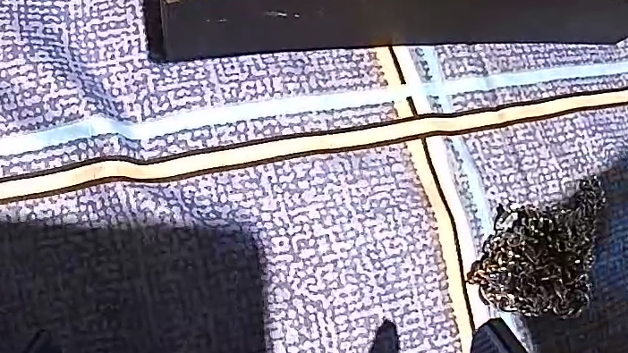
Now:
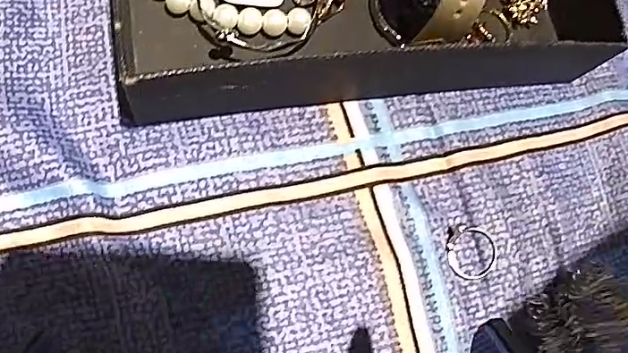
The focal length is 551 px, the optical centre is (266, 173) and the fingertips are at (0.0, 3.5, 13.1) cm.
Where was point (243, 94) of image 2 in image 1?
[292, 24]
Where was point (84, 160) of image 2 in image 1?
[107, 97]
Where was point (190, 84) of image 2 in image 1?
[235, 7]
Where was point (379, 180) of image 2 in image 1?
[431, 131]
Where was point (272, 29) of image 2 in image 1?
out of view
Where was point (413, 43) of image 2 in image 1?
out of view
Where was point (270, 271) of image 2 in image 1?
[317, 226]
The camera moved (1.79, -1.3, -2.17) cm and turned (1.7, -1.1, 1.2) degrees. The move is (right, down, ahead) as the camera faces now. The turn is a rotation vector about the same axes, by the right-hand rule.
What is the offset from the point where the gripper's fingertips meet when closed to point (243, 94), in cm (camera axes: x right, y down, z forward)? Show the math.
In image 1: (292, 24)
Lens distortion: small
Corrected for the turn = (292, 24) rotated by (-1.7, 1.1, -1.2) degrees = (299, 41)
Shift in x = 299 − 243 = 56 px
Pixels from centre = 299 − 266 = 33 px
Depth = (focal length × move right − pixels from centre × move ahead) / shift = (551 × 1.79 − 33 × (-2.17)) / 56 = (986.29 − (-71.61)) / 56 = 1057.9 / 56 = 18.9 cm
Right of the camera = (x − centre x) × depth / focal length = (243 − 266) × 18.9 / 551 = -0.8 cm
Down from the camera = (y − centre y) × depth / focal length = (94 − 173) × 18.9 / 551 = -2.7 cm
Offset = (right, down, depth) − fingertips = (-0.8, -2.7, 18.9) − (0.0, 3.5, 13.1) = (-0.8, -6.2, 5.8) cm
Between the fingers? no
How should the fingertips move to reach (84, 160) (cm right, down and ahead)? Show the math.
In image 1: (107, 97)
Lens distortion: small
Corrected for the turn = (107, 97) rotated by (-1.7, 1.1, -1.2) degrees = (118, 117)
Shift in y = 117 − 160 = -43 px
Pixels from centre = 117 − 173 = -56 px
Depth = (focal length × move down − pixels from centre × move ahead) / shift = (551 × (-1.3) − (-56) × (-2.17)) / (-43) = (-716.3 − 121.52) / (-43) = -837.82 / (-43) = 19.5 cm
Right of the camera ≈ -6.7 cm
Down from the camera ≈ -0.5 cm
Offset = (right, down, depth) − fingertips = (-6.7, -0.5, 19.5) − (0.0, 3.5, 13.1) = (-6.7, -4.0, 6.4) cm
Between the fingers? no
